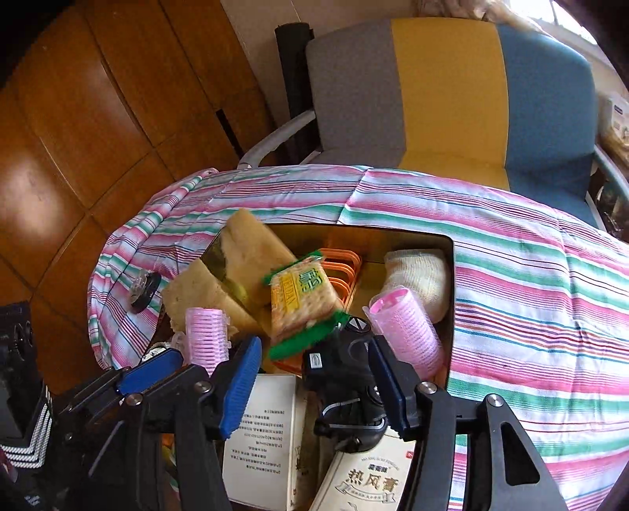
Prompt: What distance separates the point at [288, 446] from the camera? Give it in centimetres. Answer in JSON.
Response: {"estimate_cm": 11.4}

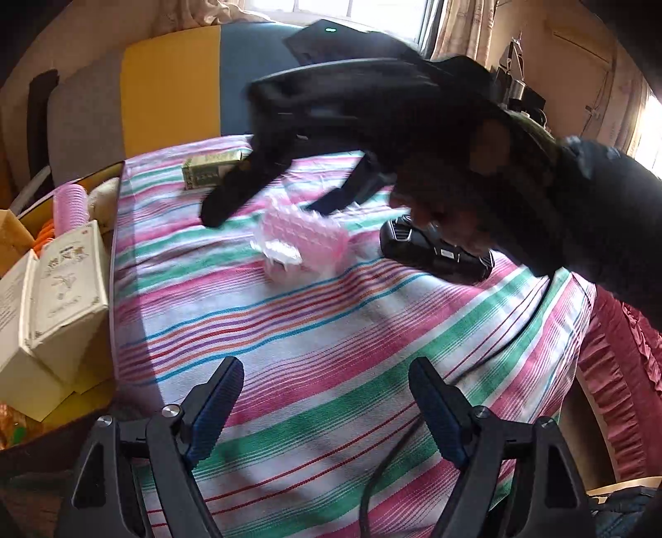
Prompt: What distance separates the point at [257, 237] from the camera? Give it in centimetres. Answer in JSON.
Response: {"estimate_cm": 17.1}

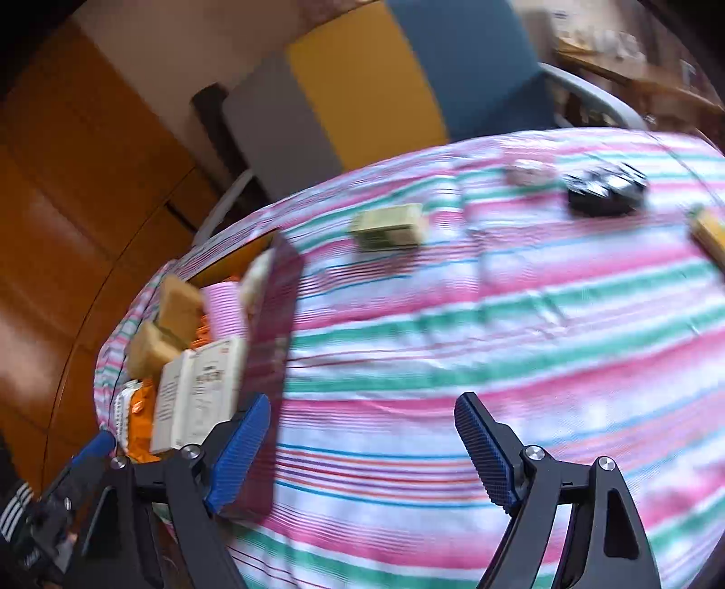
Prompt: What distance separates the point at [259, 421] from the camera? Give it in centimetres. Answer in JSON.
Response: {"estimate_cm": 10.1}

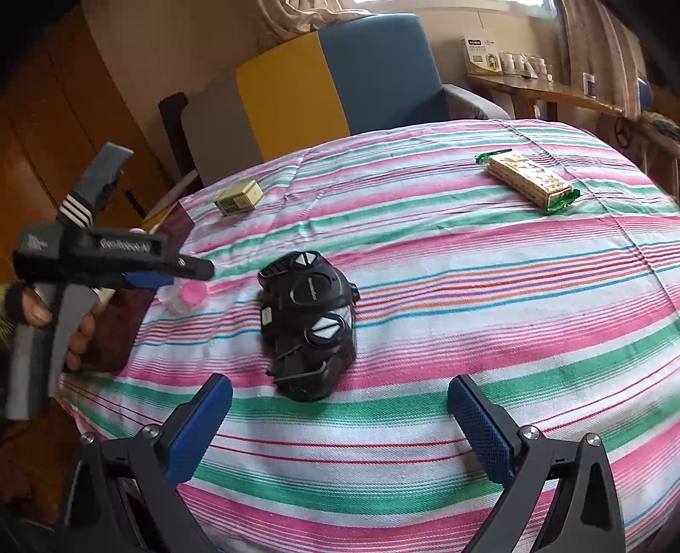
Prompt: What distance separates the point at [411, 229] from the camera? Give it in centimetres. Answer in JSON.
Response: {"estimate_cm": 19.2}

